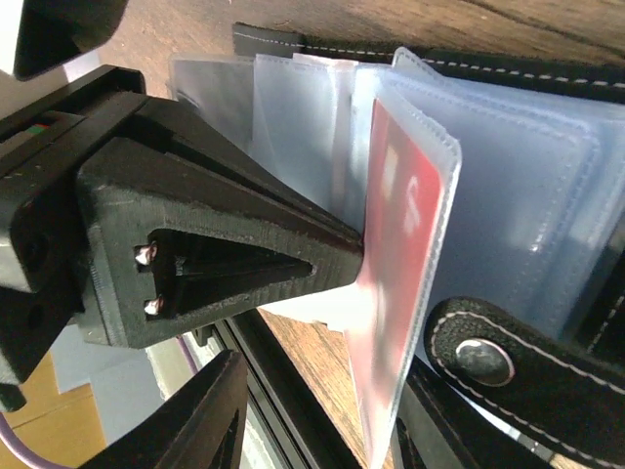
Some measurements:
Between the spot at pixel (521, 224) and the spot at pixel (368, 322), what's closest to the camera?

spot at pixel (521, 224)

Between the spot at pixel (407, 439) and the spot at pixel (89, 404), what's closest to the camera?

spot at pixel (407, 439)

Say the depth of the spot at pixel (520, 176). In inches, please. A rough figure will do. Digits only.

3

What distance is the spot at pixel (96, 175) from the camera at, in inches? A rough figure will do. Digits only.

3

